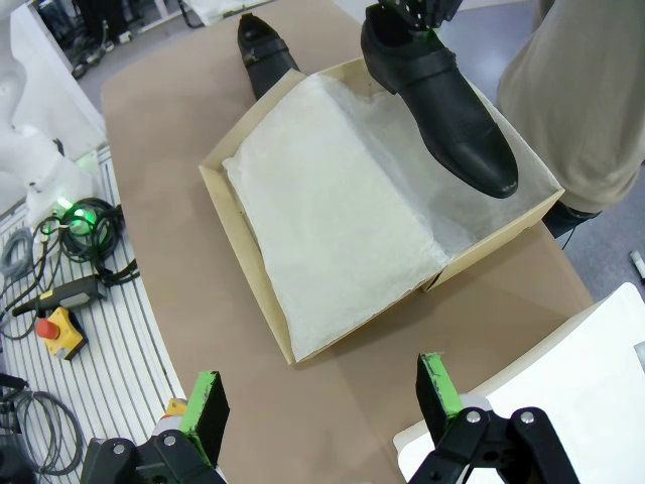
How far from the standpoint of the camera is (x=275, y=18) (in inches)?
29.64

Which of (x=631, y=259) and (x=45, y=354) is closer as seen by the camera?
(x=45, y=354)

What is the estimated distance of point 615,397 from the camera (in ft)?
0.916

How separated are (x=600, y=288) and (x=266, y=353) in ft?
4.449

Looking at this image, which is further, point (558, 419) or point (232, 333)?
point (232, 333)

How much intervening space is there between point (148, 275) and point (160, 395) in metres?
0.209

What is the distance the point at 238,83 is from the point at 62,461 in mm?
837

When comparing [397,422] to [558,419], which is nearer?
[558,419]

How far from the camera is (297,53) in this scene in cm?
67.9

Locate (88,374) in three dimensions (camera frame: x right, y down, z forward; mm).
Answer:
(-435, 230, 580)

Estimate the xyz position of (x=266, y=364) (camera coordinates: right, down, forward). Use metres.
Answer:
(-0.067, 0.148, 0.474)

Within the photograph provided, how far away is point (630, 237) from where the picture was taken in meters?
1.154

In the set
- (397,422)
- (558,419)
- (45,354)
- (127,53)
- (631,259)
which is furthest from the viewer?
(127,53)

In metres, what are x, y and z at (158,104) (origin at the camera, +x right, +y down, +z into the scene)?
(-0.354, -0.334, 0.727)

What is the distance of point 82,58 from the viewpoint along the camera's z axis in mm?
2041

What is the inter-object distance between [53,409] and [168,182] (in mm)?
512

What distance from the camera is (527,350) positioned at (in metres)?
0.401

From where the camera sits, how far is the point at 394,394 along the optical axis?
42.1cm

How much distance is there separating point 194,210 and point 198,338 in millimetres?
215

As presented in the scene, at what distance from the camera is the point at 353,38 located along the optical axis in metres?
0.658

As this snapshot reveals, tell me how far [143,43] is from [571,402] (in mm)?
2732

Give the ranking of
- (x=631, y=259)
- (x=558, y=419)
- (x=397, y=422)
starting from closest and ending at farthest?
1. (x=558, y=419)
2. (x=397, y=422)
3. (x=631, y=259)

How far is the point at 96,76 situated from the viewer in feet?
6.626
